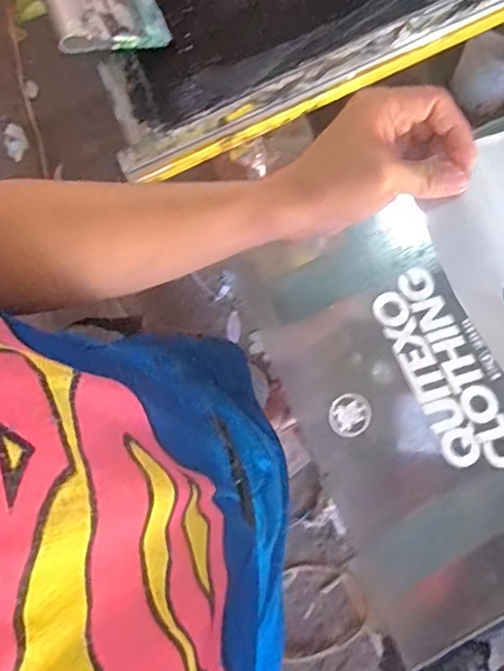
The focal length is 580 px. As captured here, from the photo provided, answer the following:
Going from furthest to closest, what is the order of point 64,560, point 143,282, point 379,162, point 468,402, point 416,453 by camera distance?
point 416,453 > point 468,402 > point 143,282 > point 379,162 > point 64,560

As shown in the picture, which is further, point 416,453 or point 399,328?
point 416,453

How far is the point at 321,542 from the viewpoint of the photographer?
1411 millimetres

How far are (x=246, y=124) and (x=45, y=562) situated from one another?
1.452 ft

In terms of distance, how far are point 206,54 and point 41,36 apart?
1197 millimetres

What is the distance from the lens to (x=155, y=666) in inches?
11.86

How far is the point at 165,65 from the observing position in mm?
608

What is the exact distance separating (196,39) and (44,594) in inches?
21.76

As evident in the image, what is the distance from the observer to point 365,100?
0.310 m

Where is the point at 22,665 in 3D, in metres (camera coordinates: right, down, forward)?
(-0.076, 0.108, 0.240)

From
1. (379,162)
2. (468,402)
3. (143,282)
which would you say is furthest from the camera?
(468,402)

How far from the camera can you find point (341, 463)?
1399 mm

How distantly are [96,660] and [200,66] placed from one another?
53.7cm

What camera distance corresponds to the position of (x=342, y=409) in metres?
0.569

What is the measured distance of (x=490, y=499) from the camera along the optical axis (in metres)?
1.284

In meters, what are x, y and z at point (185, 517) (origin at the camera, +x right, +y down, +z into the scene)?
(-0.035, 0.098, 0.368)

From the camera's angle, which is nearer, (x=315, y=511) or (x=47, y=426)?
(x=47, y=426)

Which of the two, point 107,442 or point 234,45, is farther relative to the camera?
point 234,45

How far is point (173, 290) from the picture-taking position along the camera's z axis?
148.9 cm

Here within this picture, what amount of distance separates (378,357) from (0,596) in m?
1.176

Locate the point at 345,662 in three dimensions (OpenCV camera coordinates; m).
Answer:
(0.206, 0.655, 1.375)

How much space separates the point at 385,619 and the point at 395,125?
1.270m

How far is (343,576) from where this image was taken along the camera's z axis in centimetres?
139.7
